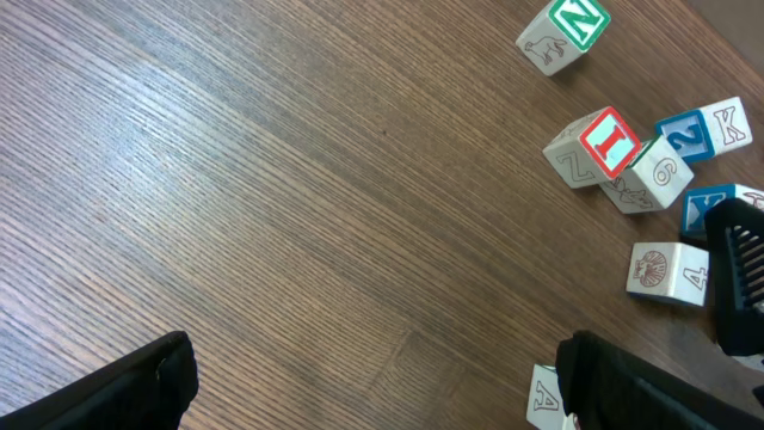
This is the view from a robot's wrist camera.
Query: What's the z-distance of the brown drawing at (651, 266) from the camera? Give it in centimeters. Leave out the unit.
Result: 22
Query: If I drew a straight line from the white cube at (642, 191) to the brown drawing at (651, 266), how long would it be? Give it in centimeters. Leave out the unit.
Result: 4
